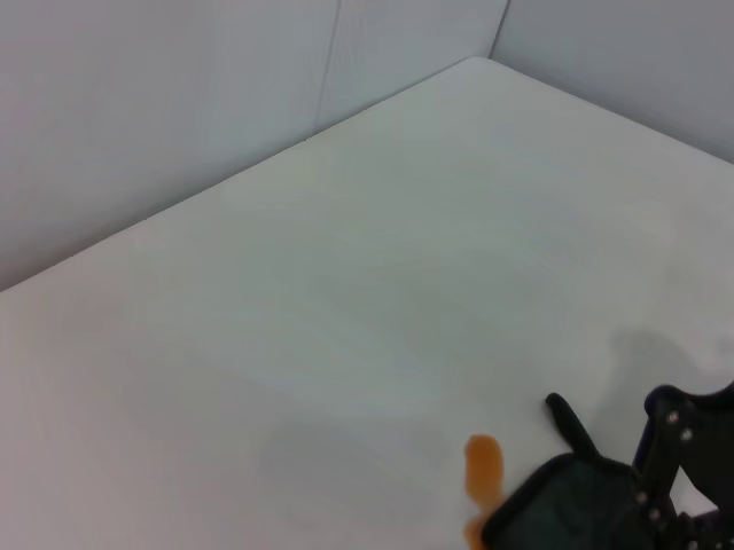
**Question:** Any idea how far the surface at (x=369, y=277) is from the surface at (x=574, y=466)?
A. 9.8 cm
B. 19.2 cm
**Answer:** B.

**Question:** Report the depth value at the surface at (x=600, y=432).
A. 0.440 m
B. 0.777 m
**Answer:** A.

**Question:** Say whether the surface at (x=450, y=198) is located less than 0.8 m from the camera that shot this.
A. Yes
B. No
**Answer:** A.

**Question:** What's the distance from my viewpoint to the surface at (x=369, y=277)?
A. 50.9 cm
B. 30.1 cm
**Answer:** A.

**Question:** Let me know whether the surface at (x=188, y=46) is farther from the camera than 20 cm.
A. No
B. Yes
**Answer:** B.

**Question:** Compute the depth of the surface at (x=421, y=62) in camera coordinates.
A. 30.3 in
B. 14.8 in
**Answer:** A.

